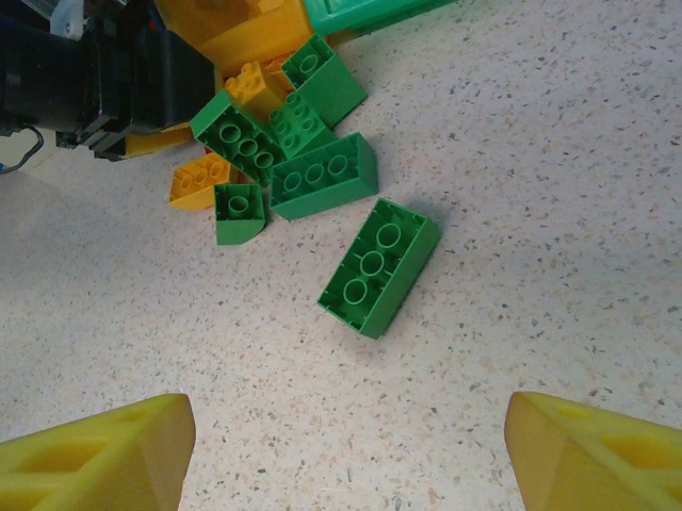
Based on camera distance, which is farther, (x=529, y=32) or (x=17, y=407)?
(x=17, y=407)

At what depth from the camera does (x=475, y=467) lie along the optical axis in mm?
172

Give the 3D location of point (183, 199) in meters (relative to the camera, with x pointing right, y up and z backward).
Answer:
(-0.118, 0.045, -0.309)

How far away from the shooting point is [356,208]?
249 mm

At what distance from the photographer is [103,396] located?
1.043 ft

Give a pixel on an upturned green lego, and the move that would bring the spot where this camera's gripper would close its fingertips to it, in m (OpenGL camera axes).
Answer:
[378,266], offset (0.017, 0.031, -0.122)

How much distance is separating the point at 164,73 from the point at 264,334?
0.570 feet

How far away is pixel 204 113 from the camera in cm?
25.3

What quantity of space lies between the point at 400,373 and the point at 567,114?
0.150 metres

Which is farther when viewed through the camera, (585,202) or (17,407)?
(17,407)

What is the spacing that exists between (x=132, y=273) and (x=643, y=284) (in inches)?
13.87

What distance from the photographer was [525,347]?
0.580ft

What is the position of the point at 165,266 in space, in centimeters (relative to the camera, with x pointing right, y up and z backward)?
(-14.1, -0.5, -33.1)

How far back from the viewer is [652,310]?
158mm

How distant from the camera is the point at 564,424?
73mm

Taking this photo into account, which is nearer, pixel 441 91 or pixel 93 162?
pixel 441 91

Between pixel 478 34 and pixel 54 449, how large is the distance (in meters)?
0.274

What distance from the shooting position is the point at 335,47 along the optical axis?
31.0 centimetres
